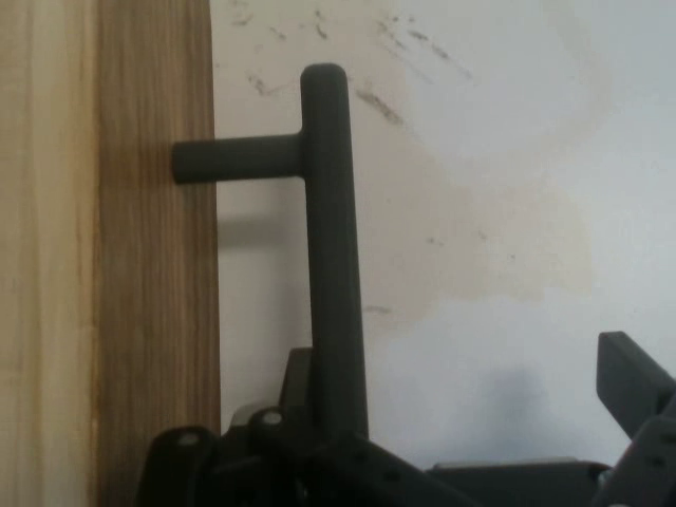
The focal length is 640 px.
<question>Compute the depth of the spot at column 266, row 117 in camera coordinates.</question>
<answer>approximately 10.6 inches</answer>
<question>What distance separates the spot at column 225, row 91 from the camera?</question>
<answer>approximately 10.8 inches</answer>
<question>Looking at this photo, what's the depth of the spot at column 276, row 351?</question>
<answer>approximately 10.0 inches</answer>
<question>What distance is the spot at column 571, row 265 from the camera at?</question>
<answer>approximately 9.8 inches</answer>
<question>What depth does the camera see the spot at column 631, row 294 at?</question>
<answer>approximately 9.7 inches</answer>
